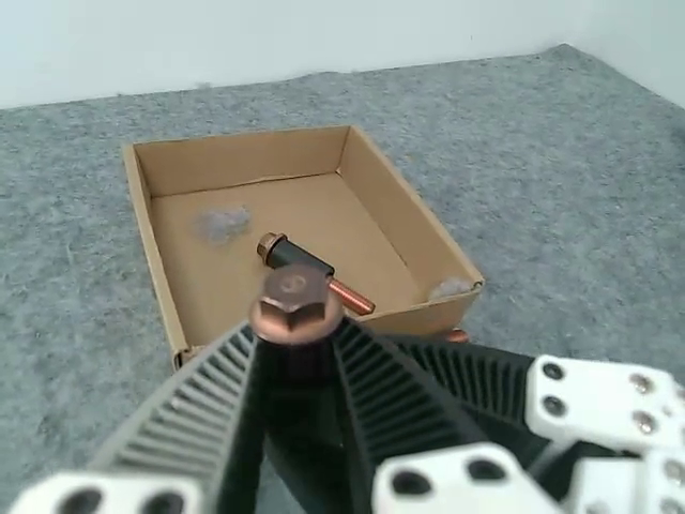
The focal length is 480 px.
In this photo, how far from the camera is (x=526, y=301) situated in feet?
0.951

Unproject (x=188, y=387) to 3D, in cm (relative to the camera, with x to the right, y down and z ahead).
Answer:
(-2.8, 2.4, 8.9)

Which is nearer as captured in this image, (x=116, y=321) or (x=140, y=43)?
(x=116, y=321)

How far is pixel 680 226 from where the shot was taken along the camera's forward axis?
0.375 m

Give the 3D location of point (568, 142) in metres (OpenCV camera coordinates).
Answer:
(0.210, -0.105, 0.445)

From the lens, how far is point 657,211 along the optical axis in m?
0.384

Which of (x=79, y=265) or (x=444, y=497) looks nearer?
(x=444, y=497)

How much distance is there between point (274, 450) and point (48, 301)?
17.6 cm

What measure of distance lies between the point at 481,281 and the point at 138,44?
1.016ft

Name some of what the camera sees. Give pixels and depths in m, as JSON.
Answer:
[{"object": "bolt", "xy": [297, 304], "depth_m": 0.098}]

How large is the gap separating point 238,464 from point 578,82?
60.4cm

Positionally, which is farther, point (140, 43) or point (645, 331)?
point (140, 43)

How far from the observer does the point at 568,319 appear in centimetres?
28.4

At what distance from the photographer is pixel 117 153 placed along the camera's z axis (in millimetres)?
329

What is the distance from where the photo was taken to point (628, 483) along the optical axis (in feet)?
0.301

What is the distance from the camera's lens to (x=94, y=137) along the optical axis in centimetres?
33.8

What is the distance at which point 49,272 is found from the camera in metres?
0.250

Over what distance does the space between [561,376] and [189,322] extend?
6.96 inches
